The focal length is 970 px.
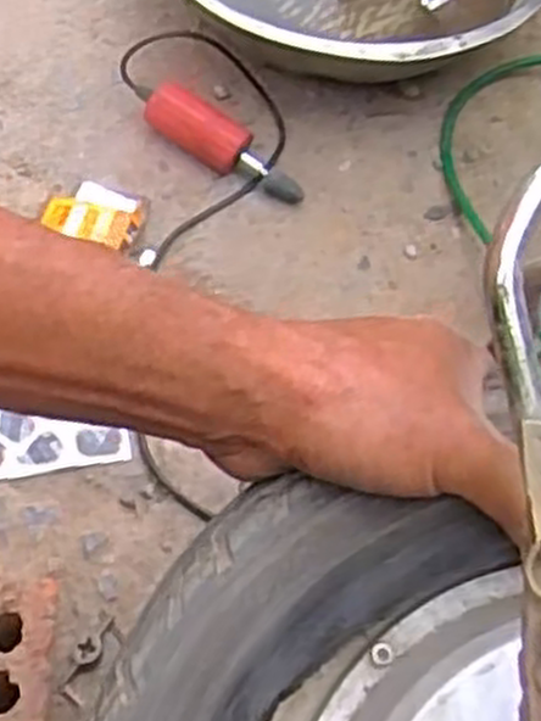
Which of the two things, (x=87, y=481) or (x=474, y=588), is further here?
(x=87, y=481)

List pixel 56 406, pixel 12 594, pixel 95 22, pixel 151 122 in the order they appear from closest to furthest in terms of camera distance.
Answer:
1. pixel 56 406
2. pixel 12 594
3. pixel 151 122
4. pixel 95 22

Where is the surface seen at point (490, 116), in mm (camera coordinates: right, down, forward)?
(206, -230, 909)

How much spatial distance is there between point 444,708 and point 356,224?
539 mm

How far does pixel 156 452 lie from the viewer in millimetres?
687

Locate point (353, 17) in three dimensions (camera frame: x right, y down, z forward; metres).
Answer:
(0.081, -0.327, 0.899)

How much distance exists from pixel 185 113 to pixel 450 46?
0.736ft

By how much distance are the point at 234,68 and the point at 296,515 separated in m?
0.62

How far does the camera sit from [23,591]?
21.26 inches

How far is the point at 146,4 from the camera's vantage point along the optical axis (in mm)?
910

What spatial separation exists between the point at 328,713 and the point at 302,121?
621mm

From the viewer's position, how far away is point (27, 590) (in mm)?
541

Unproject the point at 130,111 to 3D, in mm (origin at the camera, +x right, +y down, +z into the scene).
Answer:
(-124, -222, 836)

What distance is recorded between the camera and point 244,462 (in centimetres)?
34.8

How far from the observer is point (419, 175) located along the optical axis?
0.86 metres

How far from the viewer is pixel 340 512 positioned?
1.134 feet

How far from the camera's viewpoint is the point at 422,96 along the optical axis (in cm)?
90.8

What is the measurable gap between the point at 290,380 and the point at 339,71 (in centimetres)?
62.4

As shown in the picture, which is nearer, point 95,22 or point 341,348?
point 341,348

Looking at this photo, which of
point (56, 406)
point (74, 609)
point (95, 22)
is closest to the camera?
point (56, 406)

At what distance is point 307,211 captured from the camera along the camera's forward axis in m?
0.82

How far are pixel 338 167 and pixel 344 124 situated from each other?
0.171 ft
